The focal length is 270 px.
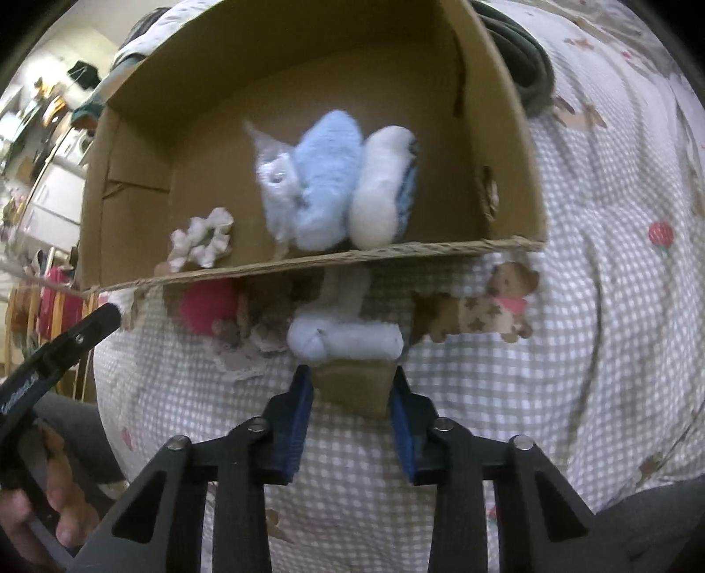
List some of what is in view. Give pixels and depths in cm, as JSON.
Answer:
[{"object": "pale blue rolled sock", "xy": [346, 339], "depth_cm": 10.4}]

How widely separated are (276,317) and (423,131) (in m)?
0.155

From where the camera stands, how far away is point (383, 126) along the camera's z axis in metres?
0.153

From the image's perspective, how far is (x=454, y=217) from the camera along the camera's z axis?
144 mm

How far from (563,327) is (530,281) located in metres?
0.030

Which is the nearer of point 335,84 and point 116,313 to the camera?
point 116,313

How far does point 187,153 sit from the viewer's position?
21.0cm

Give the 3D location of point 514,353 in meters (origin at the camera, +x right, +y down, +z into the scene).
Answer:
(0.077, 0.023, 0.110)

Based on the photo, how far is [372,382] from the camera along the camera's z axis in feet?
0.345

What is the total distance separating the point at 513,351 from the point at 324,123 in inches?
5.54

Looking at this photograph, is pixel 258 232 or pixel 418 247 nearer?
pixel 418 247

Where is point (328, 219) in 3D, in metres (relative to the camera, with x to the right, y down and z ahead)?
(-0.010, -0.037, 0.114)

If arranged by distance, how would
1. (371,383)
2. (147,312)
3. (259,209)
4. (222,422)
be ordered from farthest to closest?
(147,312) > (259,209) > (222,422) > (371,383)

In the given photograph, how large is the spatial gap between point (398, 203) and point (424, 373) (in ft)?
0.259

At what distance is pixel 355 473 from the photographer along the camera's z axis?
0.377 ft

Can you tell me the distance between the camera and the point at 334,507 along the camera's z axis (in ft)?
0.377

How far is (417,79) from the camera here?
0.140m

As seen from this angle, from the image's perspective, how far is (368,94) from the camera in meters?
0.153
